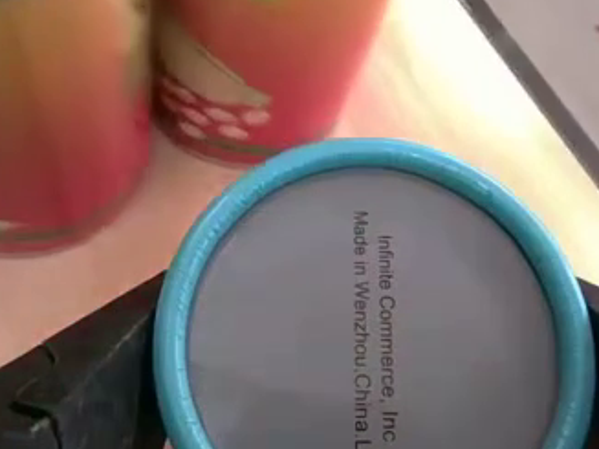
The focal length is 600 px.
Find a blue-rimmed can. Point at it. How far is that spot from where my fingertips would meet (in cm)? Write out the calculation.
Where the fingertips would meet: at (377, 300), depth ≈ 10.9 cm
Blue-rimmed can: at (374, 349), depth ≈ 8.7 cm
Forward = object depth - fingertip depth = 8.7 - 10.9 = -2.2 cm
Right of the fingertips ≈ -0.2 cm
Down from the fingertips ≈ 0.4 cm
Straight-line distance = √(forward² + right² + down²) = √((-2.2)² + (-0.2)² + 0.4²) = 2.2 cm
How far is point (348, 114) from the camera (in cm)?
20.1
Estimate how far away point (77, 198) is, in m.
0.142
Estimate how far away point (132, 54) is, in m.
0.123
